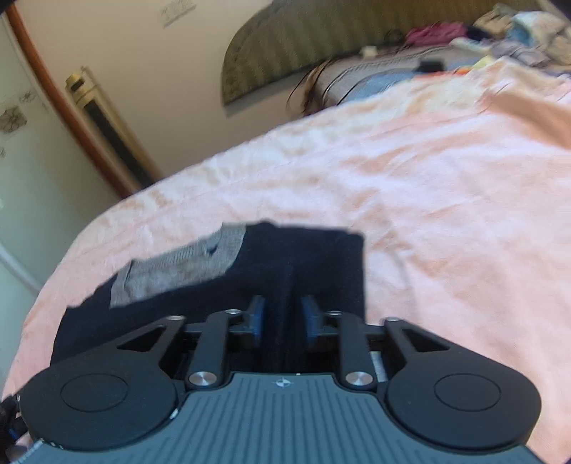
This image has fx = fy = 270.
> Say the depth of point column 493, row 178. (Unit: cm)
15.9 centimetres.
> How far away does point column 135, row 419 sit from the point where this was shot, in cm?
I'd say 3.8 centimetres.
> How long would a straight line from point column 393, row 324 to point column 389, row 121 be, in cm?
Best guess: 28.5 centimetres.
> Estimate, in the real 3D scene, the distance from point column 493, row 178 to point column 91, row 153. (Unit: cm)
Roughly 155.7 centimetres in a straight line.
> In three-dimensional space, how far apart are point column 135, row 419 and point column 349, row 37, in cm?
Looks like 120.2 centimetres.
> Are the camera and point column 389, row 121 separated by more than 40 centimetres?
No
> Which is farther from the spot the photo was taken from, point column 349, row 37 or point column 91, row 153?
I think point column 91, row 153.
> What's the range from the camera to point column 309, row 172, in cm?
Point column 309, row 172 sits about 28.1 centimetres away.
